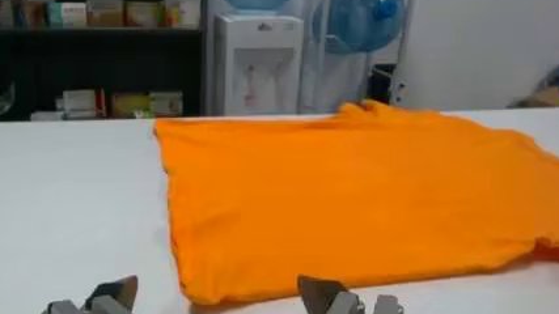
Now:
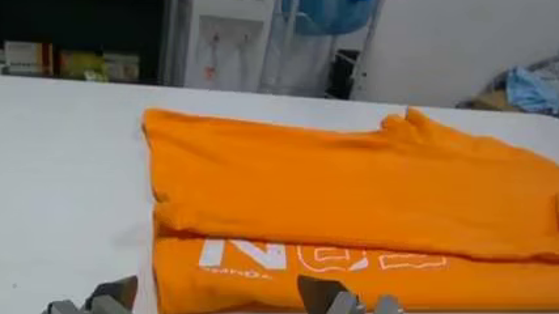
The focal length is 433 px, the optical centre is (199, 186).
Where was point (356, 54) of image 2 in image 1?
[392, 67]
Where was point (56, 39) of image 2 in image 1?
[107, 85]
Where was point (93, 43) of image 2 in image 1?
[140, 85]
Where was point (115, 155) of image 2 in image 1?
[156, 175]
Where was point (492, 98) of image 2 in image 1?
[547, 95]
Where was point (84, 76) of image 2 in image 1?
[133, 115]
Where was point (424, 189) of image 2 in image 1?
[422, 183]
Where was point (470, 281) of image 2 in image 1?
[445, 251]
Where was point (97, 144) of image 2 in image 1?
[141, 168]
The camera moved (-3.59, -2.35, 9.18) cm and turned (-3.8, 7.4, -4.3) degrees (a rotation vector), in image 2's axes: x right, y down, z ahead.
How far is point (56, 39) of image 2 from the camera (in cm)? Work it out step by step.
Same point in image 1: (107, 85)
Lens distortion: small
Corrected for the turn = (107, 85) rotated by (3.8, -7.4, 4.3) degrees = (54, 41)
Shift in x = 54 − 56 = -2 px, too small to triangulate
Depth by eye ≈ 174.8 cm
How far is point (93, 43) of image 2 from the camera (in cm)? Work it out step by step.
Same point in image 1: (140, 85)
Lens distortion: small
Corrected for the turn = (140, 85) rotated by (3.8, -7.4, 4.3) degrees = (89, 45)
Shift in x = 89 − 93 = -4 px, too small to triangulate
Depth by eye ≈ 178.0 cm
